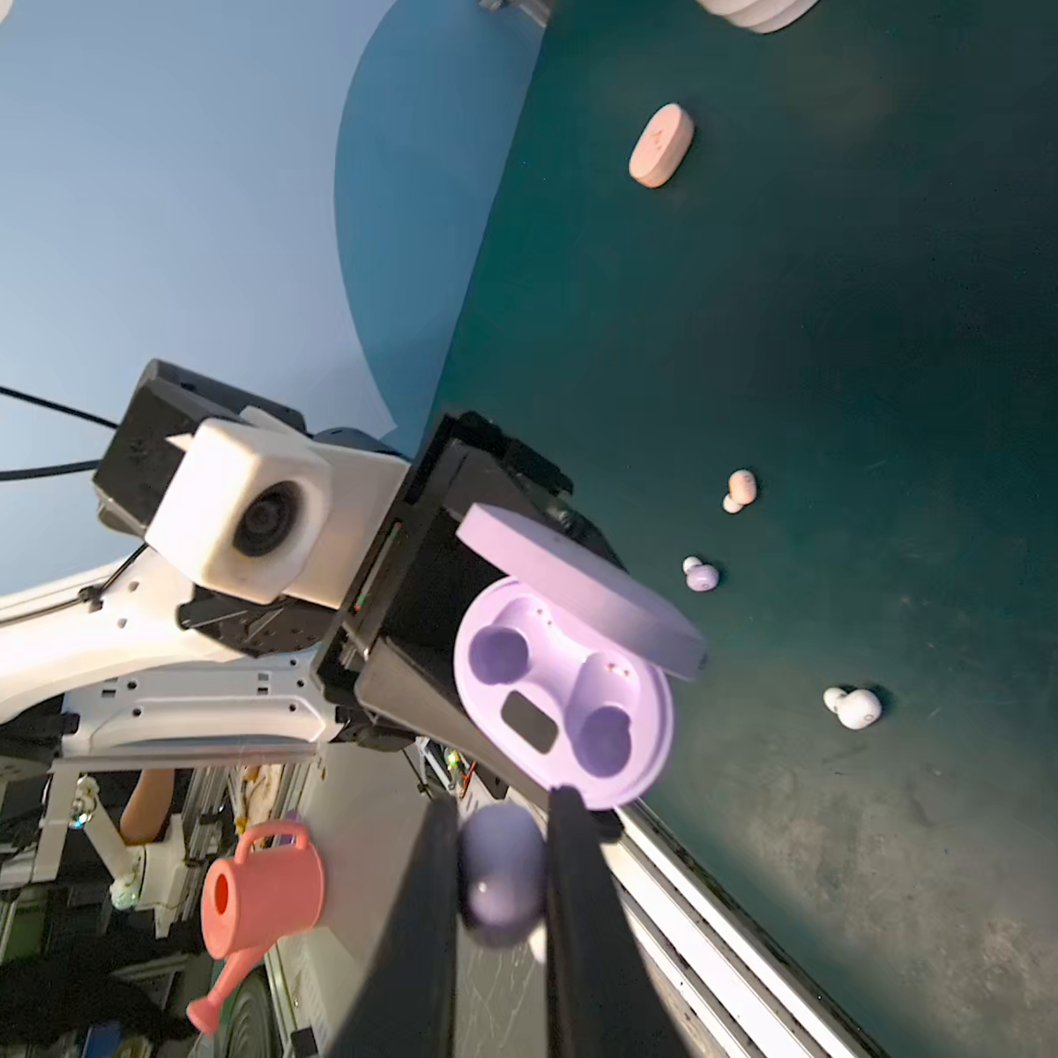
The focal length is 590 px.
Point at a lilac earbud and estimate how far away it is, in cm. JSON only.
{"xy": [500, 871], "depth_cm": 7.6}
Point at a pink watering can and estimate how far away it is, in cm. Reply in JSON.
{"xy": [263, 894], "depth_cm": 70.7}
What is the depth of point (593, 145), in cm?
62.3
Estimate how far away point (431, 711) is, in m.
0.16
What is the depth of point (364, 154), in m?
0.73
